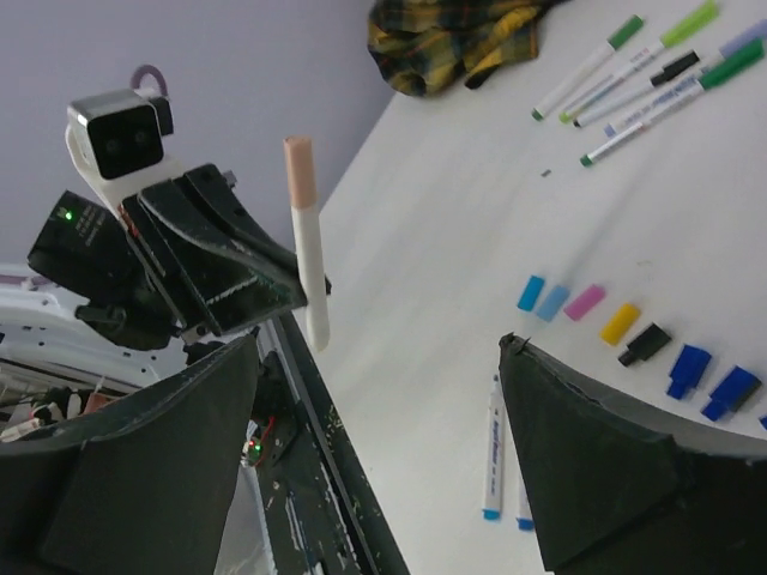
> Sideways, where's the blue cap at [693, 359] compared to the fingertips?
It comes to 0.187 metres right.
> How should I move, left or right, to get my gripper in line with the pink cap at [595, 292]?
My answer: right.
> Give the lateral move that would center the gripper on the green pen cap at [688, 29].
Maybe 0.256 metres right.
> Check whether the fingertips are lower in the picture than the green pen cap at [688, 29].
Yes.
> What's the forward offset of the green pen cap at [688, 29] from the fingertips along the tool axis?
0.328 metres forward.
